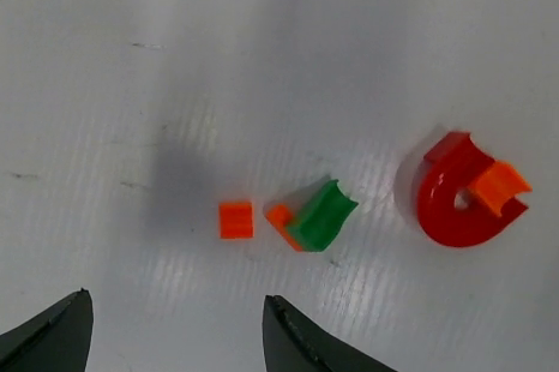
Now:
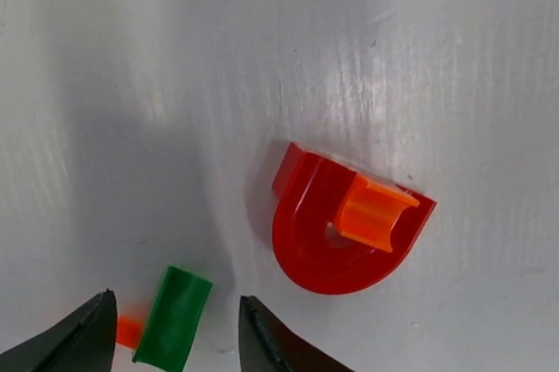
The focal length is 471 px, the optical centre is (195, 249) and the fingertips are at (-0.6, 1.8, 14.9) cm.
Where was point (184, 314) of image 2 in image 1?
[334, 215]
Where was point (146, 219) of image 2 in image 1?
[332, 140]
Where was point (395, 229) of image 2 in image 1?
[506, 202]
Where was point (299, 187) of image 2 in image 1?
[452, 159]
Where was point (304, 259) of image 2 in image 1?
[436, 218]
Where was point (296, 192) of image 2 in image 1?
[449, 162]
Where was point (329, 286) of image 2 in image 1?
[451, 240]
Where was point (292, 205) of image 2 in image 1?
[438, 174]
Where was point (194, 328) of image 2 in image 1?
[339, 226]
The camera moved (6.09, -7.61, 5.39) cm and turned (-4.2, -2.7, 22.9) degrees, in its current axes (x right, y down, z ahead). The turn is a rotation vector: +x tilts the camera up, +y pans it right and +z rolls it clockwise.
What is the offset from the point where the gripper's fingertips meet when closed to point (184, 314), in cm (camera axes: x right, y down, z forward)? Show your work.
Same point in image 1: (334, 215)
Lens distortion: small
Corrected for the turn = (334, 215) rotated by (4.2, 2.7, -22.9) degrees = (328, 123)
Disparity in y = 123 − 314 = -191 px
Pixels from centre = 123 − 249 = -126 px
Depth = (focal length × move down − pixels from centre × move ahead) ÷ disparity = (471 × (-7.61) − (-126) × 5.39) ÷ (-191) = (-3584.31 − (-679.14)) ÷ (-191) = -2905.17 ÷ (-191) = 15.2 cm
Right of the camera = (x − centre x) × depth ÷ focal length = (184 − 195) × 15.2 ÷ 471 = -0.4 cm
Down from the camera = (y − centre y) × depth ÷ focal length = (314 − 249) × 15.2 ÷ 471 = 2.1 cm
Offset = (right, down, depth) − fingertips = (-0.4, 2.1, 15.2) − (-0.6, 1.8, 14.9) = (0.2, 0.3, 0.3) cm
Is that point where the fingertips would close? yes
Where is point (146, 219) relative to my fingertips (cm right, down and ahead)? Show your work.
Same point in image 1: (332, 140)
Lens distortion: small
Corrected for the turn = (332, 140) rotated by (4.2, 2.7, -22.9) degrees = (297, 51)
Disparity in y = 51 − 219 = -168 px
Pixels from centre = 51 − 249 = -198 px
Depth = (focal length × move down − pixels from centre × move ahead) ÷ disparity = (471 × (-7.61) − (-198) × 5.39) ÷ (-168) = (-3584.31 − (-1067.22)) ÷ (-168) = -2517.09 ÷ (-168) = 15.0 cm
Right of the camera = (x − centre x) × depth ÷ focal length = (146 − 195) × 15.0 ÷ 471 = -1.6 cm
Down from the camera = (y − centre y) × depth ÷ focal length = (219 − 249) × 15.0 ÷ 471 = -1.0 cm
Offset = (right, down, depth) − fingertips = (-1.6, -1.0, 15.0) − (-0.6, 1.8, 14.9) = (-1.0, -2.8, 0.1) cm
Is that point where the fingertips would close? no
